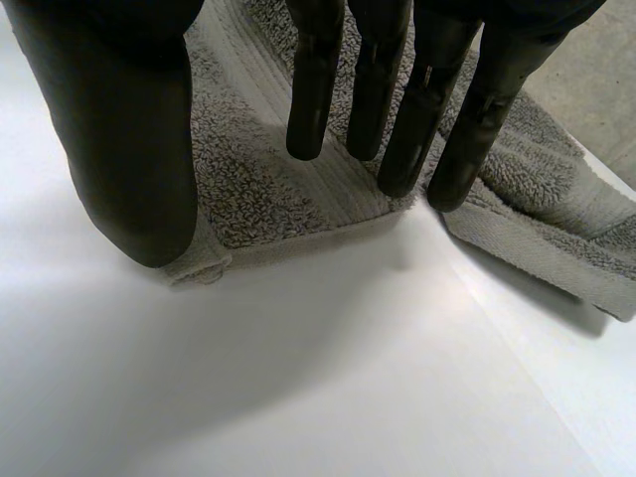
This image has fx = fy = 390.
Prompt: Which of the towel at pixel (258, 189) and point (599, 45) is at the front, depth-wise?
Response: towel at pixel (258, 189)

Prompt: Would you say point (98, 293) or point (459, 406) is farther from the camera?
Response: point (459, 406)

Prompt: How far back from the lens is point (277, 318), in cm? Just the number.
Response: 13.2

